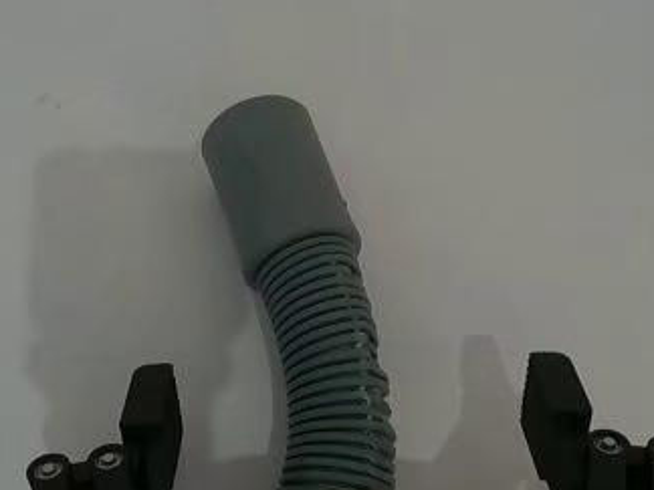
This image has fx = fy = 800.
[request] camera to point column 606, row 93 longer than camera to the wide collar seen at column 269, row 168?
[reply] yes
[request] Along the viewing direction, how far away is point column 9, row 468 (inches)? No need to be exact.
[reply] 7
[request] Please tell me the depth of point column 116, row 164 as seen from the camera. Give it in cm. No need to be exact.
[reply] 20
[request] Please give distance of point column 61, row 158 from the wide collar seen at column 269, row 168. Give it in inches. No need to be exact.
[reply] 2
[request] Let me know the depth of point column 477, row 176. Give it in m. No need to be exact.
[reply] 0.21
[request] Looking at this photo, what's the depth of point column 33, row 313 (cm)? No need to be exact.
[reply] 19
